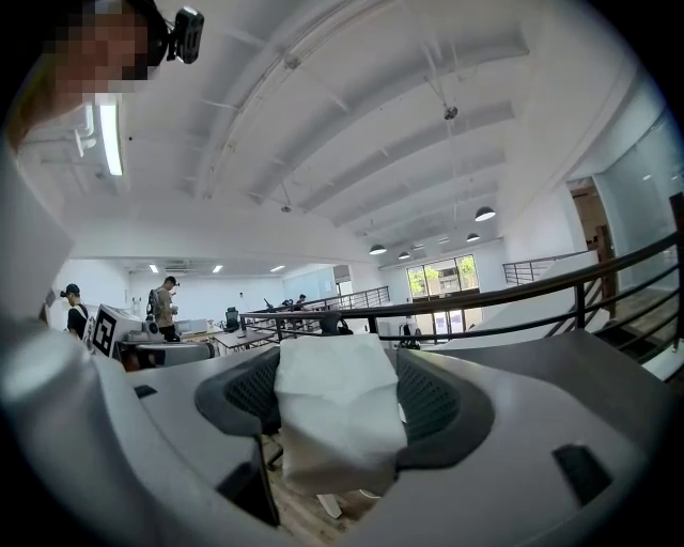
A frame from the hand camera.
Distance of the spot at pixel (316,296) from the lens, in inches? Estimated at 244.5 in.
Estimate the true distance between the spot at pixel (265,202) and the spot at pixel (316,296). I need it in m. Just about 3.785 m.
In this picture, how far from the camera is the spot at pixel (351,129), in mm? I'd say 2299 mm.
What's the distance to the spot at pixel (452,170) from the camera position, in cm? Estimated at 341.9 cm.
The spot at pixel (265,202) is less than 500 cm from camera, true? Yes.
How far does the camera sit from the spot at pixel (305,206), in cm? The camera is 461.7 cm from the spot at pixel (305,206).
